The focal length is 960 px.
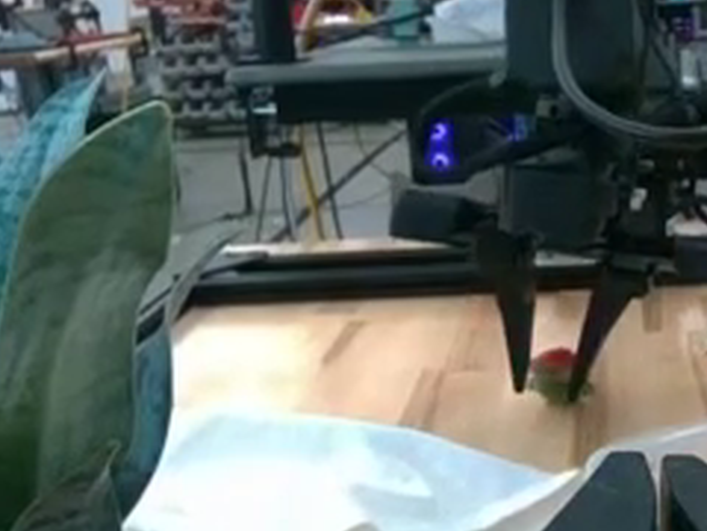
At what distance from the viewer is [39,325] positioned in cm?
19.6

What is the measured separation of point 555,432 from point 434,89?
651 mm

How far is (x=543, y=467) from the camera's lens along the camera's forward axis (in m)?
0.487

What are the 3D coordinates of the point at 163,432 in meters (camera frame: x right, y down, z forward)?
(-0.049, 0.045, 0.268)

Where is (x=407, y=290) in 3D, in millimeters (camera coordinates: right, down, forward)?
(45, 20, 763)

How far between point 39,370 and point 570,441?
362 mm

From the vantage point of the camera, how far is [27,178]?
29.6 centimetres

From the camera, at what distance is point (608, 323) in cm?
51.2

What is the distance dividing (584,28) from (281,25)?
2.534ft

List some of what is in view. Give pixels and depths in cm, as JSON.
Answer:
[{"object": "red strawberry", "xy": [558, 373], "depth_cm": 54.9}]

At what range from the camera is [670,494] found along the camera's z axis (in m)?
0.088

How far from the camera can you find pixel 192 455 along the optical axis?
454mm

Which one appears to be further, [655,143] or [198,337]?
[198,337]

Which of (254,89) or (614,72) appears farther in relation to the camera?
(254,89)

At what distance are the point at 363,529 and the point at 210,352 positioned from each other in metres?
0.353

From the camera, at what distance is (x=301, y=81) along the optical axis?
114.8cm

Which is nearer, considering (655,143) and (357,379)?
(655,143)

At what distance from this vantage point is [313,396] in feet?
2.002
